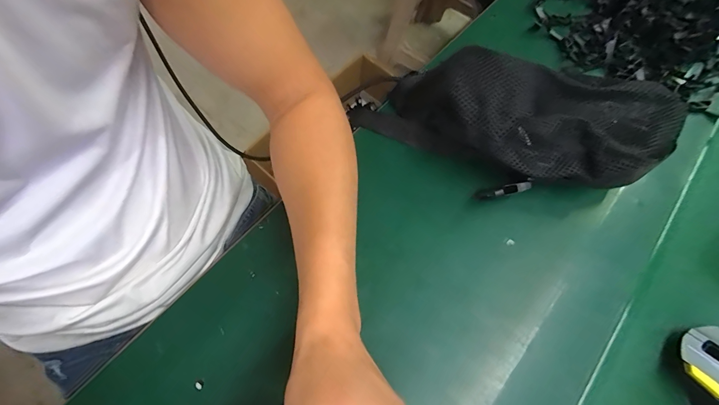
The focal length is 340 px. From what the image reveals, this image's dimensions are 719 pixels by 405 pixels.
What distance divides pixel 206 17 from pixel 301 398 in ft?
0.764

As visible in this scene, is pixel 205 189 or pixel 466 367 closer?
pixel 466 367

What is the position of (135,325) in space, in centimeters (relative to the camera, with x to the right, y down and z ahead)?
(-23.2, 12.7, 35.6)

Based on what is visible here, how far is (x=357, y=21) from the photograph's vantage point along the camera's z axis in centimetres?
147.5

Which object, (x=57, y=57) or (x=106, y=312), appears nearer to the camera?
(x=57, y=57)

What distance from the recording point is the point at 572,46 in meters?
0.429

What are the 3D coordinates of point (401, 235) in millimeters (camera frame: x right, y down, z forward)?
(40, 32, 331)

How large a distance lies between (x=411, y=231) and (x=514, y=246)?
96mm

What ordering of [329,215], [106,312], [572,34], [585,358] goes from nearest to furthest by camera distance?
1. [329,215]
2. [585,358]
3. [106,312]
4. [572,34]

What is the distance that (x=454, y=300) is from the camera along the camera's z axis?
0.988ft

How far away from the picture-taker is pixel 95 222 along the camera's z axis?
0.289 meters

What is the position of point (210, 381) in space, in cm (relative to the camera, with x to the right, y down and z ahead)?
(-11.7, 14.0, 26.9)

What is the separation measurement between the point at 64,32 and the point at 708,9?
64.1cm

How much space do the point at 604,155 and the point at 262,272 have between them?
32.1cm

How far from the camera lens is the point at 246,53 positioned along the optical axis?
24.6 centimetres

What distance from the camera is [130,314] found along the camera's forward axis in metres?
0.336

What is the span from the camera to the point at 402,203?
13.49 inches

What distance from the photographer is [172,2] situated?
205 mm

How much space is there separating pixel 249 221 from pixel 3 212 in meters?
0.225

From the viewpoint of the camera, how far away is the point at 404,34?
4.168ft

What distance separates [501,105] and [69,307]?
1.407 feet

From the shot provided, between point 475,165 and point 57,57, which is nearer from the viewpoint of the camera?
point 57,57

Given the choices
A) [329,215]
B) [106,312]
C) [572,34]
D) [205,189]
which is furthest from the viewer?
[572,34]
